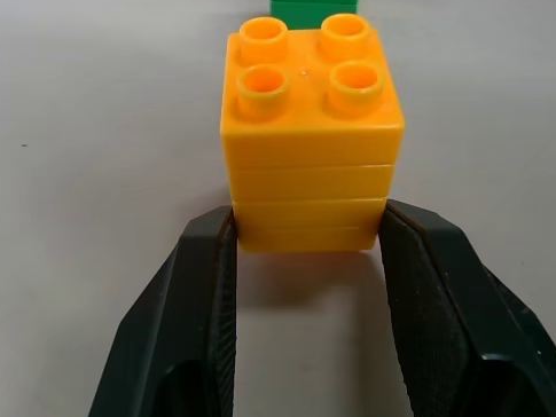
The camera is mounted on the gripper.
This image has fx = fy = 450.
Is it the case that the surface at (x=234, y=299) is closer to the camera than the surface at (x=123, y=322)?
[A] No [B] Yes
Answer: [A] No
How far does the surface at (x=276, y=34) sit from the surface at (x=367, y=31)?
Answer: 1.8 cm
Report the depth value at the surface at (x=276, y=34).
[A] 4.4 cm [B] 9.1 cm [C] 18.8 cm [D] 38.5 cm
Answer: [B] 9.1 cm
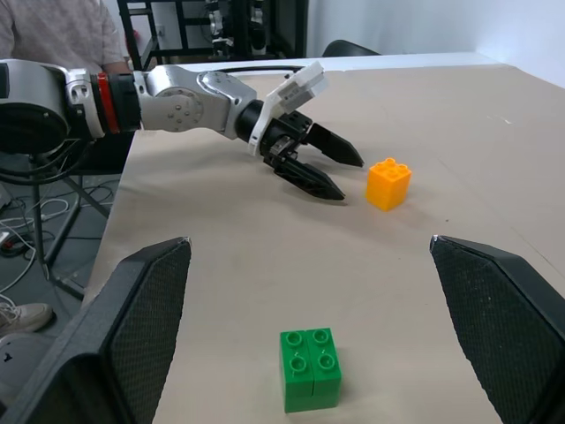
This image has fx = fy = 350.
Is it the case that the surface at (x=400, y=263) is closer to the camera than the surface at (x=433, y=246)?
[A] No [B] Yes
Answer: [A] No
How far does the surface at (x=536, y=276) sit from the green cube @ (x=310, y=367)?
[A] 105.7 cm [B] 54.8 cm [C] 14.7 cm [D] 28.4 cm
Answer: [C] 14.7 cm
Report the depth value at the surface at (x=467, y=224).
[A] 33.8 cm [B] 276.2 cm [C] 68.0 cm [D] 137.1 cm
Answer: [A] 33.8 cm
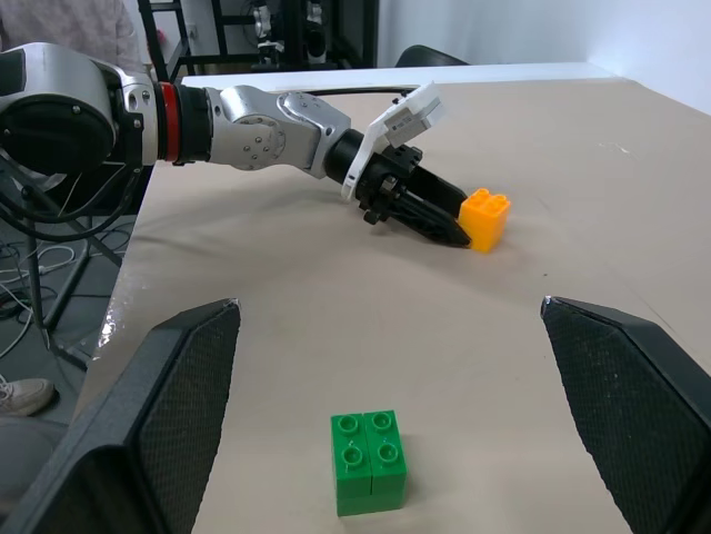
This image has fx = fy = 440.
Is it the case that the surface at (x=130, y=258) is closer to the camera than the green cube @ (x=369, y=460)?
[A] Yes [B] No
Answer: [B] No
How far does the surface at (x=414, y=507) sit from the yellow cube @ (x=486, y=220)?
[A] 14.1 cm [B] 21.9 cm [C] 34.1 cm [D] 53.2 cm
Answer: [B] 21.9 cm
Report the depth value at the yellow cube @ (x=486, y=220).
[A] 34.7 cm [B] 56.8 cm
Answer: [A] 34.7 cm
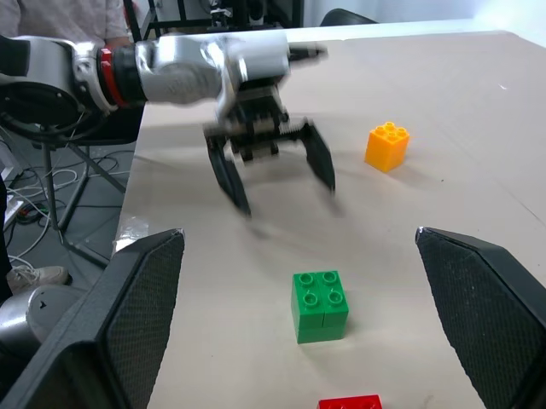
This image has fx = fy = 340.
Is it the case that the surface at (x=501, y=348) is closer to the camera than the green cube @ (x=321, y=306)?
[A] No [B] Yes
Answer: [B] Yes
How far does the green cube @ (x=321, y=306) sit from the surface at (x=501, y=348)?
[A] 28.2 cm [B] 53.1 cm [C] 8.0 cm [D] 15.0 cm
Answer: [D] 15.0 cm
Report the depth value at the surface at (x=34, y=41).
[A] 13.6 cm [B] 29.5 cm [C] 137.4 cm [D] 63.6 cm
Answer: [B] 29.5 cm
